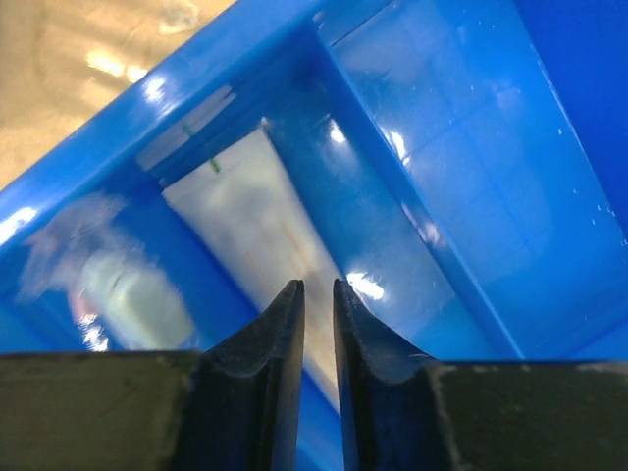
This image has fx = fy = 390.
What depth does the camera see the pale whitish-blue tube at (x=250, y=221) at? [cm] Reply in plain English.
Maybe 16.3cm.
Kindly provide the distance between the spot at (x=512, y=203) and the pale whitish-blue tube at (x=250, y=221). [cm] Reply in plain English.
Looks like 12.0cm.
Please report the distance between the lens and the spot at (x=493, y=222). [cm] Reply in plain English.
I'd estimate 18.0cm.
So how far away from us is the spot at (x=123, y=164) in this picture? [cm] Reply in plain English.
9.0cm, roughly.
